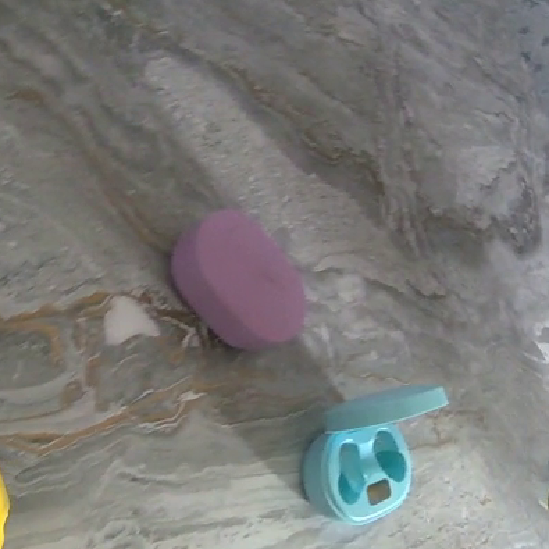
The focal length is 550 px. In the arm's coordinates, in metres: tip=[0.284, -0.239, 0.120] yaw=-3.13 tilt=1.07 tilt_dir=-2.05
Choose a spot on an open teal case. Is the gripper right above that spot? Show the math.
Open teal case: pixel (370, 469)
Going straight down, the gripper lands at: (50, 509)
Error right in the picture ~ 0.128 m
Error up in the picture ~ 0.020 m
Picture right, in the arm's axes = (cos(yaw), sin(yaw)) = (cos(-3.13), sin(-3.13)) = (-1.000, -0.012)
Picture up, in the arm's axes = (-sin(yaw), cos(yaw)) = (0.012, -1.000)
Move = error right * picture right + error up * picture up = 0.128 * (-1.000, -0.012) + 0.020 * (0.012, -1.000) = (-0.128, -0.022) m
New position = tip + move = (0.284, -0.239) + (-0.128, -0.022) = (0.156, -0.261) m
Length of the move = sqrt((-0.128)**2 + (-0.022)**2) = 0.130 m
Lined up (within 0.02 m)? 0.130 >= 0.02, so no
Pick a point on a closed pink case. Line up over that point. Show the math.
Closed pink case: pixel (238, 280)
Going straight down, the gripper lands at: (50, 509)
Error right in the picture ~ 0.047 m
Error up in the picture ~ 0.081 m
Picture right, in the arm's axes = (cos(yaw), sin(yaw)) = (cos(-3.13), sin(-3.13)) = (-1.000, -0.012)
Picture up, in the arm's axes = (-sin(yaw), cos(yaw)) = (0.012, -1.000)
Move = error right * picture right + error up * picture up = 0.047 * (-1.000, -0.012) + 0.081 * (0.012, -1.000) = (-0.046, -0.082) m
New position = tip + move = (0.284, -0.239) + (-0.046, -0.082) = (0.238, -0.321) m
Length of the move = sqrt((-0.046)**2 + (-0.082)**2) = 0.094 m
Lined up to begin with (within 0.02 m)? 0.094 >= 0.02, so no
